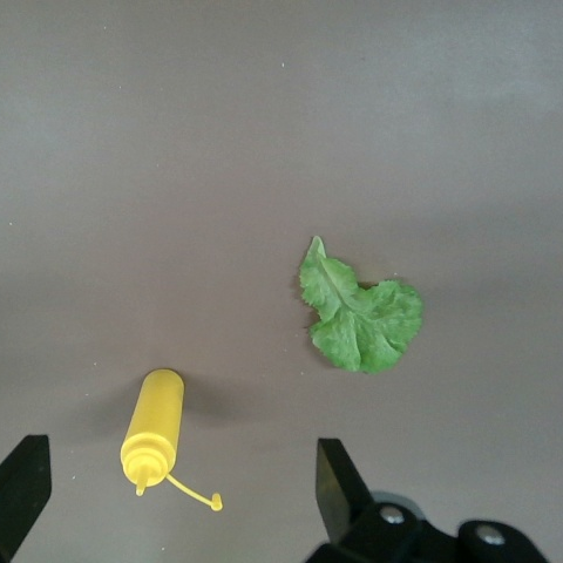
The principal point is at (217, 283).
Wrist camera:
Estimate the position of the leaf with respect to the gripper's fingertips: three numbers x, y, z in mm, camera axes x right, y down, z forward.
(170, -8, 329)
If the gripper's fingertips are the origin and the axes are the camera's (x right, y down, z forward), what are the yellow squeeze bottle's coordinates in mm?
(-45, 76, 216)
